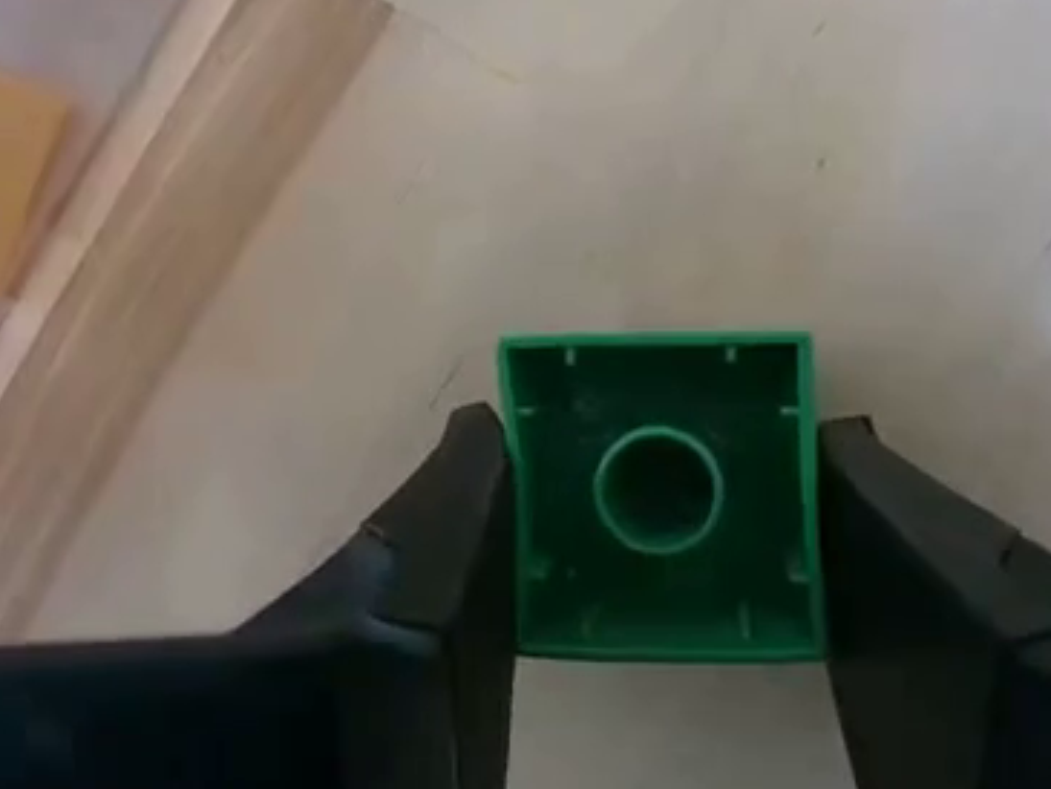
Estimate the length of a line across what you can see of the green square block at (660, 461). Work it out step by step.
Real span: about 3.3 cm
Endpoints: (655, 335), (668, 660)
Apparent span = sqrt((668 - 655)^2 + (660 - 335)^2) = 325 px
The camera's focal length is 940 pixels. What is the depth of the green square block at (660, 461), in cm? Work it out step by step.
Distance from the camera = focal length * real span / apparent span = 940 * 3.3 / 325 = 9.5 cm
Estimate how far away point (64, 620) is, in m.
0.134
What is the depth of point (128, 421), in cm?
13.3
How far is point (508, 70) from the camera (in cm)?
12.3
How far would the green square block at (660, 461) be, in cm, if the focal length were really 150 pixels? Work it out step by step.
Distance from the camera = focal length * real span / apparent span = 150 * 3.3 / 325 = 1.5 cm
